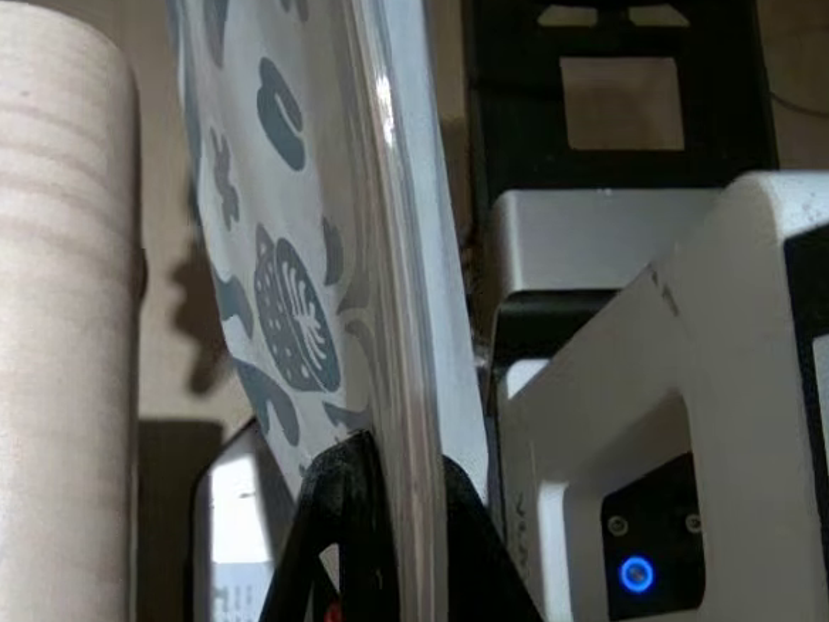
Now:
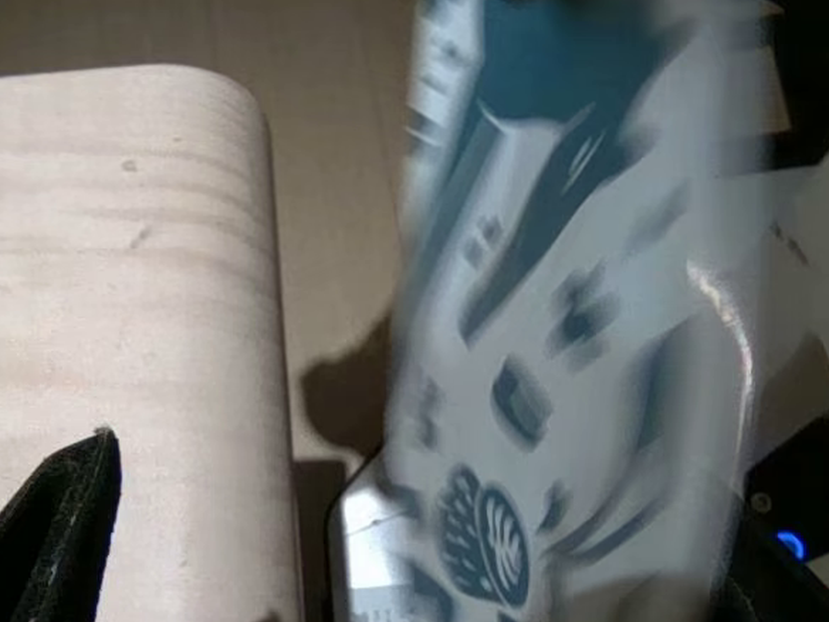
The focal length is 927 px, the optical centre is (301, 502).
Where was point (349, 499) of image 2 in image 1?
[220, 468]
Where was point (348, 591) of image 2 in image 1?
[210, 564]
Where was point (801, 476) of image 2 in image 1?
[659, 492]
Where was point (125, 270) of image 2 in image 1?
out of view
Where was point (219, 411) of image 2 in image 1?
[47, 408]
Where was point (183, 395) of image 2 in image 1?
[8, 387]
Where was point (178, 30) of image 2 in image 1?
out of view
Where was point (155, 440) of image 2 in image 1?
out of view
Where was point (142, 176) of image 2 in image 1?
out of view
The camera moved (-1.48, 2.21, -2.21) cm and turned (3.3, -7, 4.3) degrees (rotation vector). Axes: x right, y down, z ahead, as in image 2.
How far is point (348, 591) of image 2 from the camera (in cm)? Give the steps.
Same point in image 1: (210, 564)
Lens distortion: small
Without the rotation = (210, 564) rotated by (-3.3, 7, -4.3) degrees = (330, 620)
Disparity in y = 620 - 591 = 29 px
Pixels from centre = 620 - 502 = 118 px
Depth = (focal length * move down - pixels from centre * move ahead) / disparity = (927 * 2.21 - 118 * (-2.21)) / 29 = (2048.67 - (-260.78)) / 29 = 2309.45 / 29 = 79.6 cm
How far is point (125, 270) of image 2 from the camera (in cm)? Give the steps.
Same point in image 1: out of view, so can't triangulate
Depth ≈ 30.6 cm
